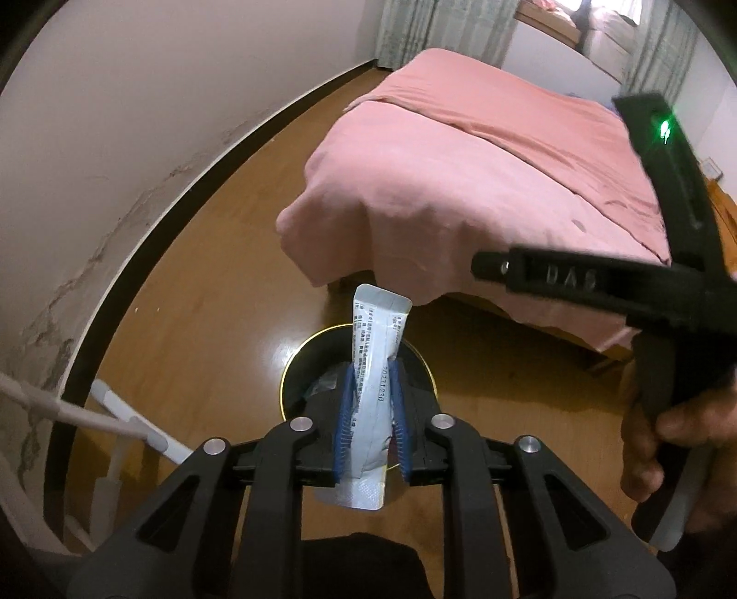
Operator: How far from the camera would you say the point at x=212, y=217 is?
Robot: The camera is 0.875 metres from the point at x=212, y=217.
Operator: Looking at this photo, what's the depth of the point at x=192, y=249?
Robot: 0.796 metres.
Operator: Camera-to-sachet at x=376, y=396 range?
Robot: Roughly 0.124 metres from the viewpoint.
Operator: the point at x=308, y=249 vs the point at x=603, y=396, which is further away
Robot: That's the point at x=603, y=396.
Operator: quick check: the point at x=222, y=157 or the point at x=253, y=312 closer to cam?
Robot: The closer one is the point at x=253, y=312.
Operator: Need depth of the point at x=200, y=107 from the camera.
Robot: Depth: 0.655 metres.
